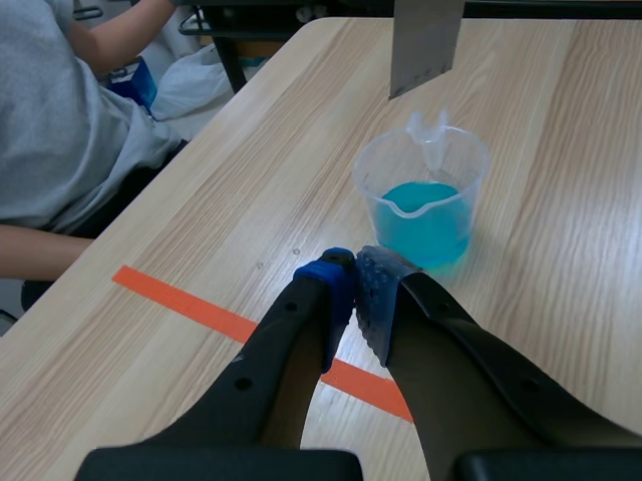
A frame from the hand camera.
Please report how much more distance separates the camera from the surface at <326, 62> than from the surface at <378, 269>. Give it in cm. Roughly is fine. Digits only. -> 46
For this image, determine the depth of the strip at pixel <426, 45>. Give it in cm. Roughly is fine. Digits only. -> 20
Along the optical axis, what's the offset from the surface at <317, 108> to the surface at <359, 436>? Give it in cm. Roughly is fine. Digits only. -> -24
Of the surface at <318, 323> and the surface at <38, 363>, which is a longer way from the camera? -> surface at <38, 363>
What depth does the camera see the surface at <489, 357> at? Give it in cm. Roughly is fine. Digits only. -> 7
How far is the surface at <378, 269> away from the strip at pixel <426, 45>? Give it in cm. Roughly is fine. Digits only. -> 15
